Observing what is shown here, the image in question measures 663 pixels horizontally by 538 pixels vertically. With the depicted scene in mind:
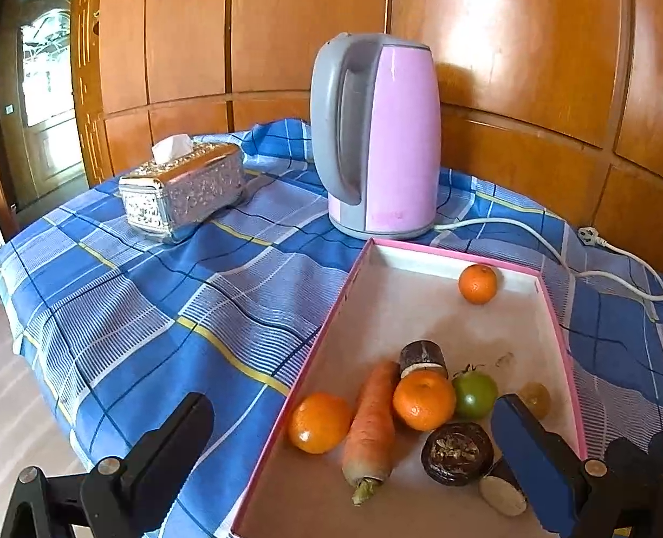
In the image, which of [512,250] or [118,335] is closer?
[118,335]

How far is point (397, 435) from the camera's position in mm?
186

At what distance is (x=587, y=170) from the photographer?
0.396 m

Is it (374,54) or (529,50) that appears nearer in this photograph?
(374,54)

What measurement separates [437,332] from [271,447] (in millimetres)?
167

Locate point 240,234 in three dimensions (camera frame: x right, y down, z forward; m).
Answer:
(-0.120, -0.046, 0.427)

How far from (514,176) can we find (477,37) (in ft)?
0.783

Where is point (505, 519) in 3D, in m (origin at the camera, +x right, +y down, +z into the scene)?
(0.099, 0.142, 0.131)

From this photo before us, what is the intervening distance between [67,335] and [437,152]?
0.457 m

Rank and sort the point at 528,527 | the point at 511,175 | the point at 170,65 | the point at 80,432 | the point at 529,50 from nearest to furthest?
1. the point at 528,527
2. the point at 80,432
3. the point at 529,50
4. the point at 511,175
5. the point at 170,65

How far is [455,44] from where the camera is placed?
1.352 ft

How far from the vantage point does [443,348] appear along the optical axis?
0.820ft

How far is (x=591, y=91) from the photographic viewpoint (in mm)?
332

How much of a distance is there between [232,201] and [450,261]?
335 millimetres

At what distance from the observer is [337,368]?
23.0 centimetres

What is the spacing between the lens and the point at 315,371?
0.212 meters

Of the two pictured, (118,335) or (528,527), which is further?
(118,335)

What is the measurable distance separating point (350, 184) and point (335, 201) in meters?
0.057

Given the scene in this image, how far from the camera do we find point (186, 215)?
413 millimetres

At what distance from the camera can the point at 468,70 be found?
425mm

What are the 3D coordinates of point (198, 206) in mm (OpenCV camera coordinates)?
(-182, -88, 427)

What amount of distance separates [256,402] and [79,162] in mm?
3021

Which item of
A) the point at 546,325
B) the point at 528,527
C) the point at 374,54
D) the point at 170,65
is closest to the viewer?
the point at 528,527
